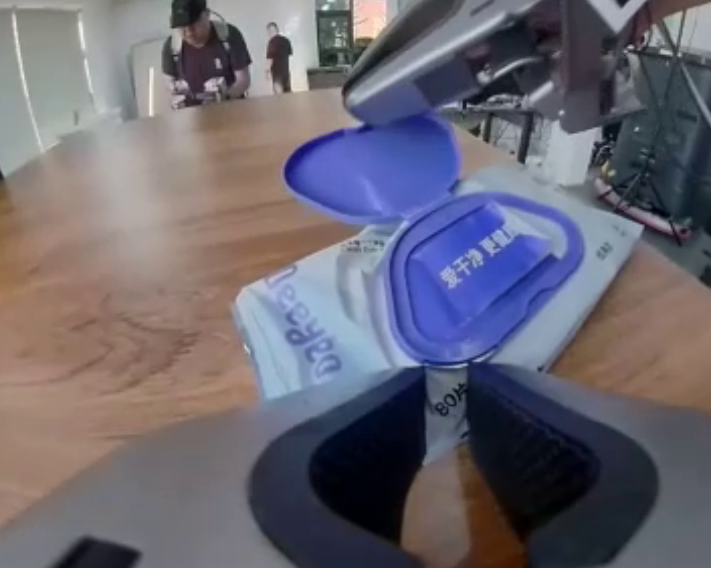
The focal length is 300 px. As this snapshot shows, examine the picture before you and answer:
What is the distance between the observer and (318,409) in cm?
8.6

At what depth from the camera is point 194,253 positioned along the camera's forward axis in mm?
215

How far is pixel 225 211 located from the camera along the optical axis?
10.16 inches

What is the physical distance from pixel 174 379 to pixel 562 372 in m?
0.172

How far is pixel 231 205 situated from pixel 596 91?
281 mm

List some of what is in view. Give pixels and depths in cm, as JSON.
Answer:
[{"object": "pack", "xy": [324, 324], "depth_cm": 13.2}]

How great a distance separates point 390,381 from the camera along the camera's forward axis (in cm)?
10.5

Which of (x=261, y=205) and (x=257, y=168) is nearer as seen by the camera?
(x=261, y=205)

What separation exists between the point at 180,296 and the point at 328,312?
0.343 feet

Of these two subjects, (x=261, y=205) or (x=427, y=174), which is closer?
(x=427, y=174)

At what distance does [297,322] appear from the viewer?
0.137 meters

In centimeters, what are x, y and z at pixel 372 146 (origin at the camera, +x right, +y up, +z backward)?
(0.8, 8.2, -17.2)

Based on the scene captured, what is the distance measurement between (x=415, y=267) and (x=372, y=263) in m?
0.021

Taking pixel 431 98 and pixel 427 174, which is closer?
pixel 431 98

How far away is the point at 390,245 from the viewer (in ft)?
0.473

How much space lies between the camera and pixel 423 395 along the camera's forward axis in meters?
0.110

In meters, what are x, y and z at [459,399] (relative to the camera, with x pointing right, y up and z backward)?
(0.039, -0.047, -0.115)

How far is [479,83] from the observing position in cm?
11.2
